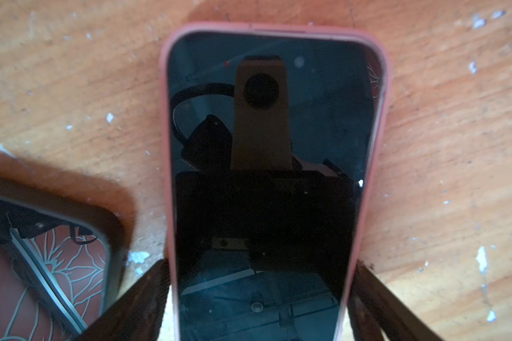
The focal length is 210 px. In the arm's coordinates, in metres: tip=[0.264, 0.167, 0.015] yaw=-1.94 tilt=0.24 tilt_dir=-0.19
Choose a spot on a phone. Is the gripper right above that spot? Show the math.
Phone: pixel (296, 221)
Spot straight below the gripper: (255, 268)
Gap right in the image: about 0.017 m
Gap up in the image: about 0.026 m
Image right, in the arm's axes = (cos(yaw), sin(yaw)) = (cos(-1.94), sin(-1.94)) = (-0.361, -0.933)
Image up, in the arm's axes = (-sin(yaw), cos(yaw)) = (0.933, -0.361)
Move = gap right * image right + gap up * image up = 0.017 * (-0.361, -0.933) + 0.026 * (0.933, -0.361) = (0.018, -0.025) m
Target = tip + move = (0.264, 0.167) + (0.018, -0.025) = (0.282, 0.142) m
Length of the move = sqrt(0.018^2 + (-0.025)^2) = 0.031 m
Lined up (within 0.02 m)? 0.031 >= 0.02, so no
